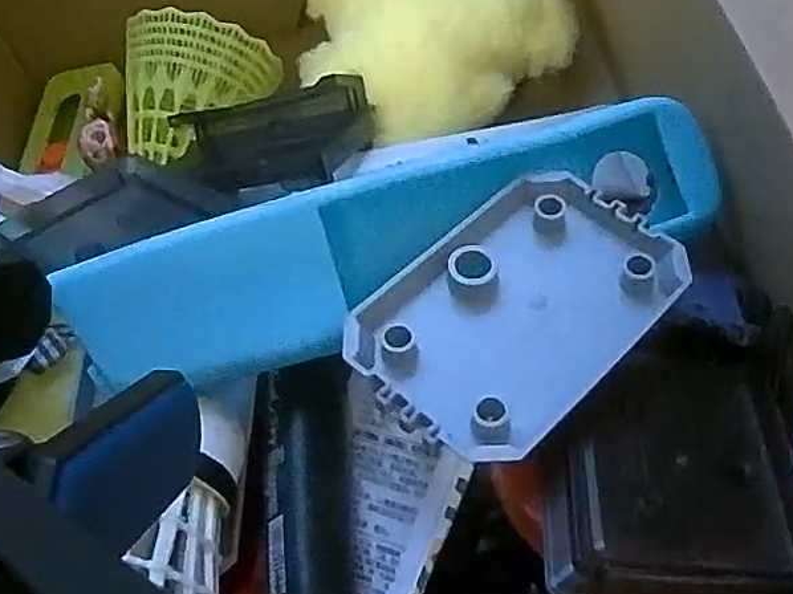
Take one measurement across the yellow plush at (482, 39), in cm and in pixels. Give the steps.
Real span ≈ 9.1 cm
Edge pixels: (318, 45), (576, 37)
Span in pixels = √((576 − 318)² + (45 − 37)²) = 258 px
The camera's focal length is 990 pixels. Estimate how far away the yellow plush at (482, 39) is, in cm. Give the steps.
Distance = focal length × real span ÷ span in pixels = 990 × 9.1 ÷ 258 = 34.9 cm
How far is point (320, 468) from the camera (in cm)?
19.4
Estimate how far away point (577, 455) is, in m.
0.174
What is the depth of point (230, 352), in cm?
19.2
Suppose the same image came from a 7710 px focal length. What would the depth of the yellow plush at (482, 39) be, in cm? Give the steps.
Distance = focal length × real span ÷ span in pixels = 7710 × 9.1 ÷ 258 = 271.9 cm
